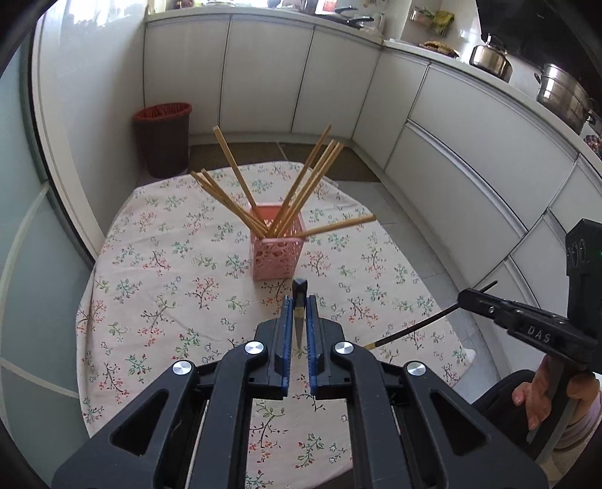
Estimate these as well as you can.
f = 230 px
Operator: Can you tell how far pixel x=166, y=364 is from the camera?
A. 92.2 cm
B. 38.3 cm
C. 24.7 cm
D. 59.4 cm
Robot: C. 24.7 cm
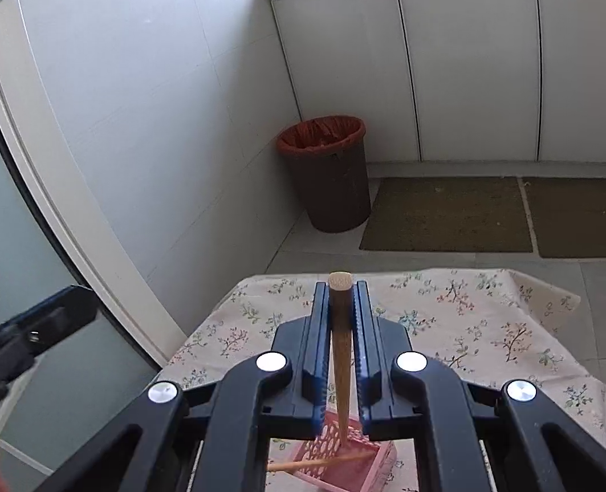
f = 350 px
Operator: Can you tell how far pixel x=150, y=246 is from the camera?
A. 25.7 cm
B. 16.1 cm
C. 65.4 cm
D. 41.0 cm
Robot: C. 65.4 cm
